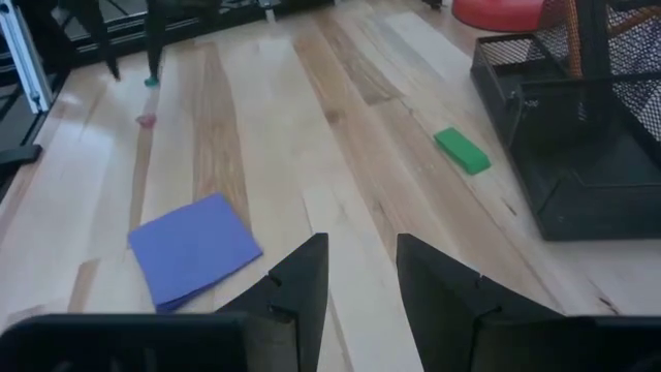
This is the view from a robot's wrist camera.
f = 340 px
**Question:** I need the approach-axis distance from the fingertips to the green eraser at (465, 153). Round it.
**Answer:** 16 centimetres

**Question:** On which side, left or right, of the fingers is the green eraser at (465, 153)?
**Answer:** Right

